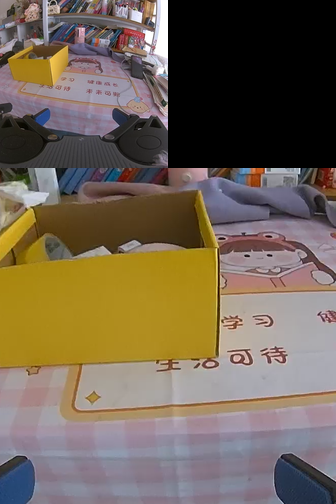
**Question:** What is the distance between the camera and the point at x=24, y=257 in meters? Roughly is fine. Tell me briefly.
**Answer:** Depth: 0.42 m.

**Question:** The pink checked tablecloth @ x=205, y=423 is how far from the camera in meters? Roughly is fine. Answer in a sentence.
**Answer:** I'd estimate 0.30 m.

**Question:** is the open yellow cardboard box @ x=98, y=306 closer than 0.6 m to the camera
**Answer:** Yes

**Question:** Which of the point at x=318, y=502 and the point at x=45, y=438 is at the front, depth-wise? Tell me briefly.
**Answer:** Should be the point at x=318, y=502.

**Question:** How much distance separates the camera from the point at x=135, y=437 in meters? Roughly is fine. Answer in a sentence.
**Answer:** It's about 0.30 m away.

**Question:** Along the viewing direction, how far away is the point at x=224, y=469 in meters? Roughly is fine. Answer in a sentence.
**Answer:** The point at x=224, y=469 sits about 0.32 m away.

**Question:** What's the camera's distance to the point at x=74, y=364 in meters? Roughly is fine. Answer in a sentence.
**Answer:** The camera is 0.37 m from the point at x=74, y=364.

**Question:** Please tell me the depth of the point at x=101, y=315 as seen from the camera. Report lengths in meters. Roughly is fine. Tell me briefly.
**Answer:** About 0.34 m.

